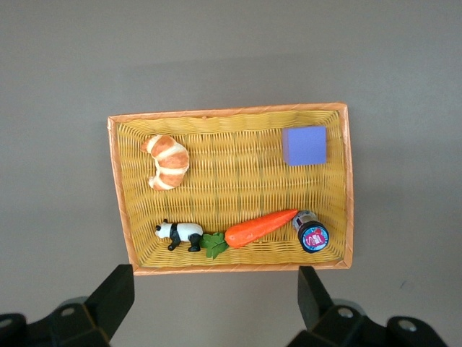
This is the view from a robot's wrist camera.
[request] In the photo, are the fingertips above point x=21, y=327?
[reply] Yes.
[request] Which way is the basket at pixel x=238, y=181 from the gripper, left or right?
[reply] Should be right.
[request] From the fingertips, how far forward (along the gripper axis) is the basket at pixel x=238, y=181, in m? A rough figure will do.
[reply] Around 0.37 metres forward.
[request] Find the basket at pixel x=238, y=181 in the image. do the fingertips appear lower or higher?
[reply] In the image, the fingertips appear lower than the basket at pixel x=238, y=181.
